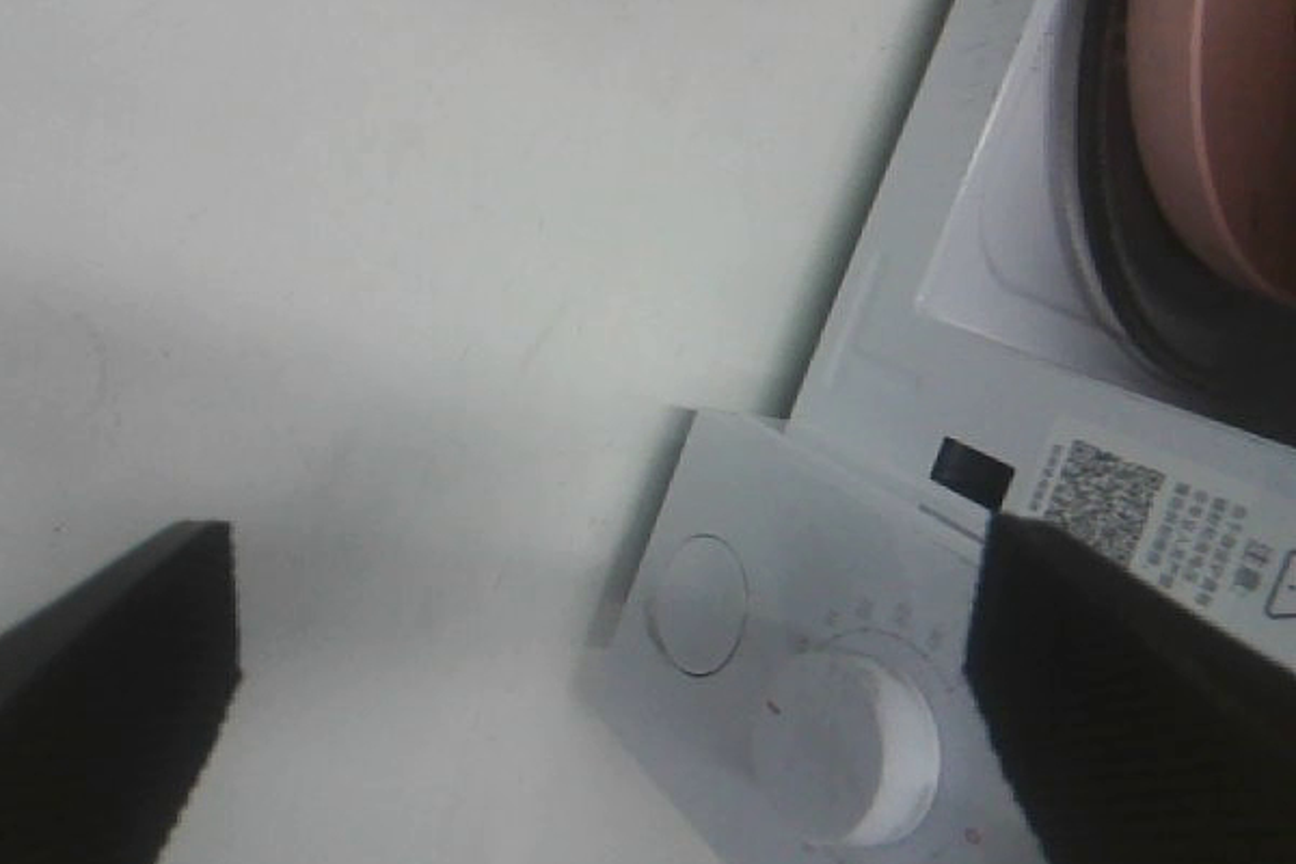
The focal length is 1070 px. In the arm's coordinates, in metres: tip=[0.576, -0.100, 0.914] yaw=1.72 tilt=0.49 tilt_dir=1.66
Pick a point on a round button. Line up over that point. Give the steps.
Round button: at (698, 608)
Where the gripper would land: (264, 217)
Gap right in the image ~ 0.089 m
Gap up in the image ~ -0.105 m
Image right, in the arm's axes = (cos(yaw), sin(yaw)) = (cos(1.72), sin(1.72)) = (-0.149, 0.989)
Image up, in the arm's axes = (-sin(yaw), cos(yaw)) = (-0.989, -0.149)
Move = gap right * image right + gap up * image up = 0.089 * (-0.149, 0.989) + (-0.105) * (-0.989, -0.149) = (0.091, 0.104) m
New position = tip + move = (0.576, -0.100) + (0.091, 0.104) = (0.667, 0.004) m
Length of the move = sqrt(0.091**2 + 0.104**2) = 0.138 m
Lined up to begin with (within 0.02 m)? 0.138 >= 0.02, so no
